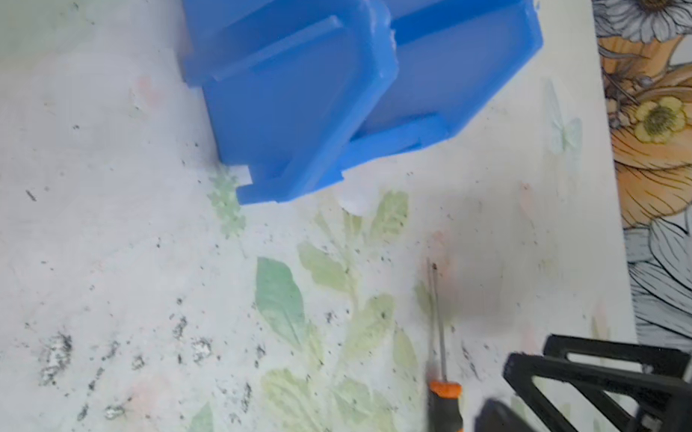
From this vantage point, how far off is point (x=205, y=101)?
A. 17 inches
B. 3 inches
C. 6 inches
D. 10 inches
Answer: D.
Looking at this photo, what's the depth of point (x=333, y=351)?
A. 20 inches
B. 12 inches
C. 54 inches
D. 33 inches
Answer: B.
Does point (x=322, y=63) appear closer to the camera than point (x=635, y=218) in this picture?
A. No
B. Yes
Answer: B.
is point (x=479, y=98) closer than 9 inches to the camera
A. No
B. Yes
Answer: A.
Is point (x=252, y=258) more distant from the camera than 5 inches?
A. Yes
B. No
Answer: A.
